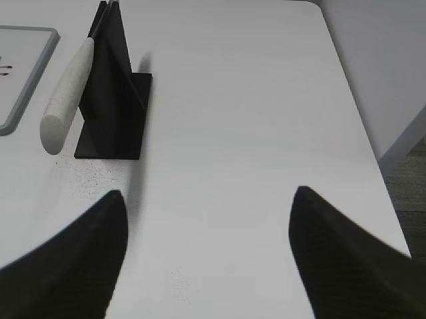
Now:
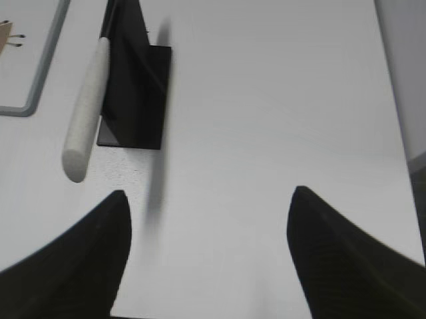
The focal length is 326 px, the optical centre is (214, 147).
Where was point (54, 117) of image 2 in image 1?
[33, 135]
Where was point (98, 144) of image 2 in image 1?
[75, 157]
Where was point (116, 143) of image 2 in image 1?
[95, 154]
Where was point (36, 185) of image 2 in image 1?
[8, 196]
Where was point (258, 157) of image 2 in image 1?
[236, 164]
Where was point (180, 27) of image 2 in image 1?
[159, 60]
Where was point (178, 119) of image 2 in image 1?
[157, 133]
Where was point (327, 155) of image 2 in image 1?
[302, 159]
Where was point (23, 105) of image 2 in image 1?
[3, 123]
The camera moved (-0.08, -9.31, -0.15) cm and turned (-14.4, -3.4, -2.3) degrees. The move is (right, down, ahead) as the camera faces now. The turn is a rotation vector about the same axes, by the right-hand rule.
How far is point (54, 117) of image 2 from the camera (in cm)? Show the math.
In image 1: (33, 135)
Lens distortion: small
Corrected for the turn = (33, 135) rotated by (14.4, 3.4, 2.3) degrees = (53, 45)
Shift in y = 45 - 117 = -72 px
Pixels from centre = 45 - 147 = -102 px
Depth = (focal length · move down - pixels from centre · move ahead) / shift = (326 · (-9.31) - (-102) · (-0.15)) / (-72) = (-3035.06 - 15.3) / (-72) = -3050.36 / (-72) = 42.4 cm
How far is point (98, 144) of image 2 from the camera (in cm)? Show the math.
In image 1: (75, 157)
Lens distortion: small
Corrected for the turn = (75, 157) rotated by (14.4, 3.4, 2.3) degrees = (95, 69)
Shift in y = 69 - 144 = -75 px
Pixels from centre = 69 - 147 = -78 px
Depth = (focal length · move down - pixels from centre · move ahead) / shift = (326 · (-9.31) - (-78) · (-0.15)) / (-75) = (-3035.06 - 11.7) / (-75) = -3046.76 / (-75) = 40.6 cm
